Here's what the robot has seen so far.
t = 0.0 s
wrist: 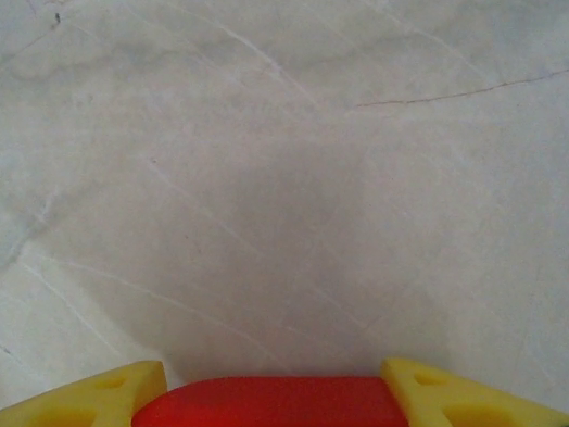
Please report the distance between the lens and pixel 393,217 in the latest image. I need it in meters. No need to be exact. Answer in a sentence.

From where the picture was taken, pixel 393,217 in the latest image is about 0.09 m away.

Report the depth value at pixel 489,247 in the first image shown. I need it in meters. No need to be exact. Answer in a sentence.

From where the picture was taken, pixel 489,247 in the first image shown is about 0.09 m away.

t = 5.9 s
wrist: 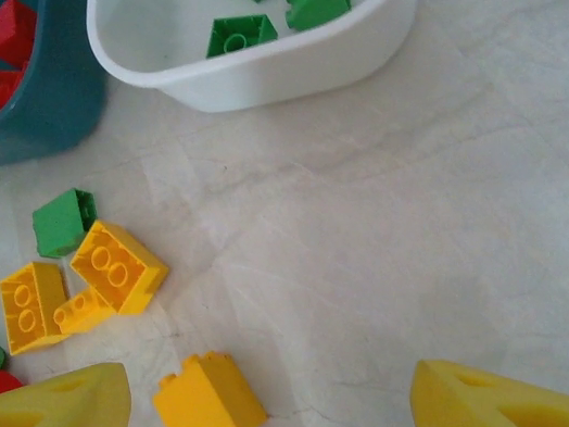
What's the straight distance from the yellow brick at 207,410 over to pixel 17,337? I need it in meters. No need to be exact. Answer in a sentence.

The estimated distance from pixel 17,337 to the yellow brick at 207,410 is 0.14 m.

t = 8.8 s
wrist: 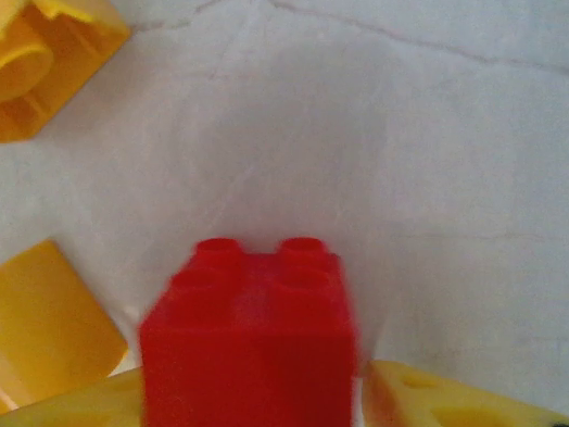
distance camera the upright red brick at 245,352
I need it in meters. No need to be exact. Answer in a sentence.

The estimated depth of the upright red brick at 245,352 from the camera is 0.06 m.

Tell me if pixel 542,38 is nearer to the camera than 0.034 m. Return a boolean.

false

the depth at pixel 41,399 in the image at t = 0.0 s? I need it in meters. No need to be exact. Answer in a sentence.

The z-distance from the camera to pixel 41,399 in the image at t = 0.0 s is 0.07 m.

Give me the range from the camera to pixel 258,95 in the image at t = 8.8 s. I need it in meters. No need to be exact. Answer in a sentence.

Pixel 258,95 in the image at t = 8.8 s appears at a camera distance of 0.08 m.

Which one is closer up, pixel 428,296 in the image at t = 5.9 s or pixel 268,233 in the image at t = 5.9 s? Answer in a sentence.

Of pixel 268,233 in the image at t = 5.9 s and pixel 428,296 in the image at t = 5.9 s, the one nearer the lens is pixel 428,296 in the image at t = 5.9 s.

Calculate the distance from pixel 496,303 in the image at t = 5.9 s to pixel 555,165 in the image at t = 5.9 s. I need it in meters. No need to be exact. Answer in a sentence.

The real-world distance between pixel 496,303 in the image at t = 5.9 s and pixel 555,165 in the image at t = 5.9 s is approximately 0.06 m.

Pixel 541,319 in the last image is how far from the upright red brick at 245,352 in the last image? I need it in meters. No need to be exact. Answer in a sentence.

Going straight from the upright red brick at 245,352 in the last image to pixel 541,319 in the last image covers 0.07 m.

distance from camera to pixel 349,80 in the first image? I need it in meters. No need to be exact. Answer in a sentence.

Measured from the camera, pixel 349,80 in the first image is 0.09 m away.

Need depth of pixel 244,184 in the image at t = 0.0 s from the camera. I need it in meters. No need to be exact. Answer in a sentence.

The image puts pixel 244,184 in the image at t = 0.0 s at a depth of 0.09 m.

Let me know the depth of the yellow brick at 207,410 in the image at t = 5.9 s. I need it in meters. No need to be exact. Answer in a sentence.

Looking through the camera, the yellow brick at 207,410 in the image at t = 5.9 s is about 0.18 m away.

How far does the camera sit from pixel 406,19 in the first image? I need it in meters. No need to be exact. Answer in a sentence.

From the lens, pixel 406,19 in the first image is about 0.09 m away.

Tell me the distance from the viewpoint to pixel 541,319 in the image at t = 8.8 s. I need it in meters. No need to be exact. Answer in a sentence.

The image puts pixel 541,319 in the image at t = 8.8 s at a depth of 0.09 m.

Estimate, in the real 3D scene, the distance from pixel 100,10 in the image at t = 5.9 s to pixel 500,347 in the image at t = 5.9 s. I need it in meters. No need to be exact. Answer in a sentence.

Measured point to point, pixel 100,10 in the image at t = 5.9 s and pixel 500,347 in the image at t = 5.9 s are 0.24 m apart.

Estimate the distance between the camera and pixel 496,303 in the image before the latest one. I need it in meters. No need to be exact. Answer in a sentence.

The range from the camera to pixel 496,303 in the image before the latest one is 0.18 m.

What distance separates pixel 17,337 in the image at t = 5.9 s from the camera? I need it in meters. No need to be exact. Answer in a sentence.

Along the camera's viewing axis, pixel 17,337 in the image at t = 5.9 s is 0.25 m out.

